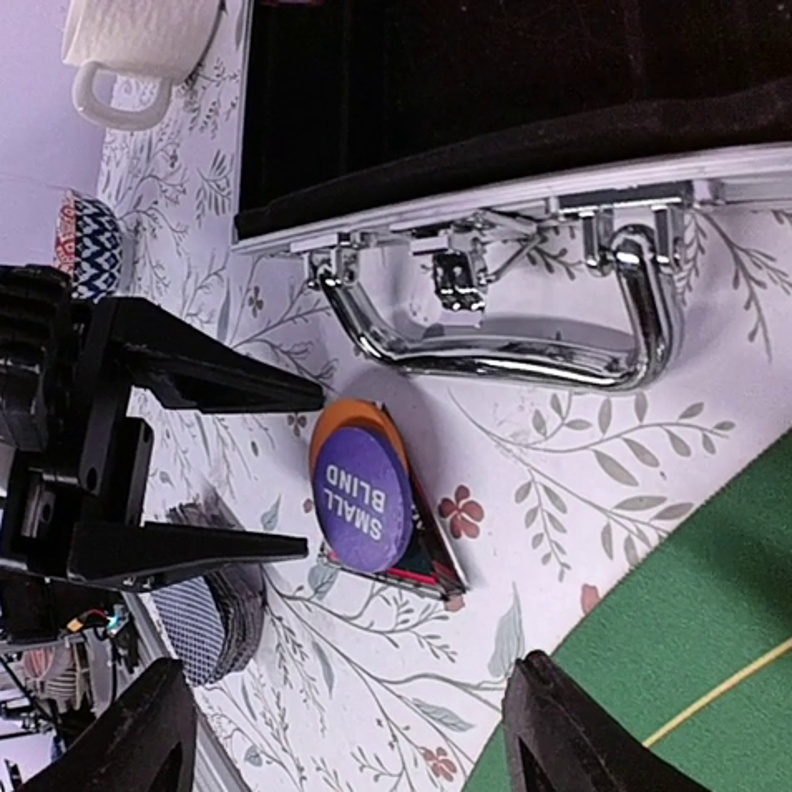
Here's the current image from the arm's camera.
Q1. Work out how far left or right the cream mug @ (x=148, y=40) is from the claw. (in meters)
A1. 0.117 meters left

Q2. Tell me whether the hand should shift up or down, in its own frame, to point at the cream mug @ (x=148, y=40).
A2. up

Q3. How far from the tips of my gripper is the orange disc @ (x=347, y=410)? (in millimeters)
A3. 101 millimeters

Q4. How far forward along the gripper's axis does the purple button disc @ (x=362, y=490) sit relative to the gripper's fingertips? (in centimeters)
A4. 8.0 centimeters

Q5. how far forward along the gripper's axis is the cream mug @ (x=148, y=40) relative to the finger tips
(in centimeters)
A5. 28.6 centimeters

